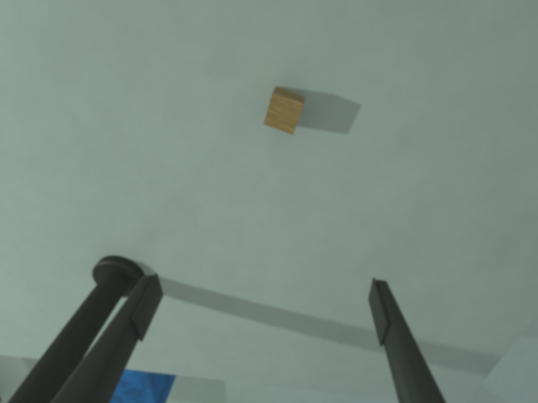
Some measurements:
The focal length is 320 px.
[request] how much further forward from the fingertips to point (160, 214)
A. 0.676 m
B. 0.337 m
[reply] B.
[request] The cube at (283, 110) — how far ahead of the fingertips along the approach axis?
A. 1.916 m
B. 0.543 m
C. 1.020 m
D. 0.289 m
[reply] D.
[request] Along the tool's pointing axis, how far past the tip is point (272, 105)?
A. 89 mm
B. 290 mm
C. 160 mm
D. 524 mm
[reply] B.
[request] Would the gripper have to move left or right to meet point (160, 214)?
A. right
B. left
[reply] B.
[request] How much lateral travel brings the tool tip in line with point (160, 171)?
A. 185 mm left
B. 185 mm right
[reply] A.
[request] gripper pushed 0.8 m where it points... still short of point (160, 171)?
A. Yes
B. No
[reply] B.
